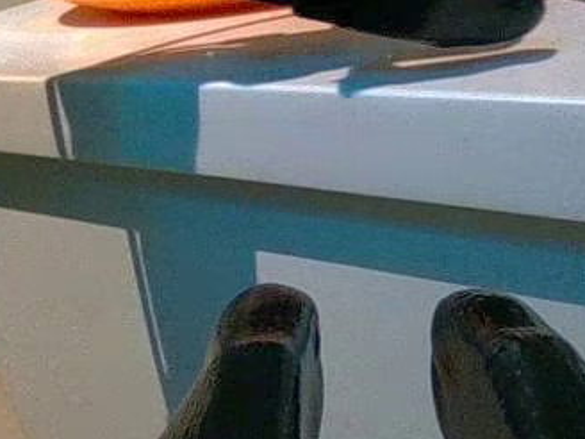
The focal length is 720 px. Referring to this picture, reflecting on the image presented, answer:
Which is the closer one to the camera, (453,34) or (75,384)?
(453,34)

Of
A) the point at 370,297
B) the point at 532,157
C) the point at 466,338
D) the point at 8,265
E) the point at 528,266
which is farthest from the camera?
the point at 8,265

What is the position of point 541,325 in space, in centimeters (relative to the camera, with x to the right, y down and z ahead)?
(3.0, 1.3, 8.5)

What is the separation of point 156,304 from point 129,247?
0.111 ft

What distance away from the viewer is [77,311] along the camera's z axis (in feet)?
1.363

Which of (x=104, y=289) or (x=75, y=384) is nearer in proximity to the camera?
(x=104, y=289)

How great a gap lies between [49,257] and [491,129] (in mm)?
281

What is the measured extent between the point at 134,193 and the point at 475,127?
17.7 cm

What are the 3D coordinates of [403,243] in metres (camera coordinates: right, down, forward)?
(0.039, 0.009, 0.254)

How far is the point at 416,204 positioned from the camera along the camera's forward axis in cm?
24.2

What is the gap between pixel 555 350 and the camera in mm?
77

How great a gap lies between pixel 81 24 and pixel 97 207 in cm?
11.2

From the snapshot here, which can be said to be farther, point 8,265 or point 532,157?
point 8,265

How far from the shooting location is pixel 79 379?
45.9 centimetres

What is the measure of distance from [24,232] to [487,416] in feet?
1.208

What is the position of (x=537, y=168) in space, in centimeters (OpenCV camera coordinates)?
(6.7, -1.4, 19.5)

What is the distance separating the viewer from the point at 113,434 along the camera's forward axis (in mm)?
475

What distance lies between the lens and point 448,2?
0.211m

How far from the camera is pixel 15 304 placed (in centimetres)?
45.3

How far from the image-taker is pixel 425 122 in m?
0.208

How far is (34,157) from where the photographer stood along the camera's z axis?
359mm

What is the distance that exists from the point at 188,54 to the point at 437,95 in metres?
0.125

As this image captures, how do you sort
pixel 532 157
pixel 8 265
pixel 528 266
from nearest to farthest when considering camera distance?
pixel 532 157, pixel 528 266, pixel 8 265
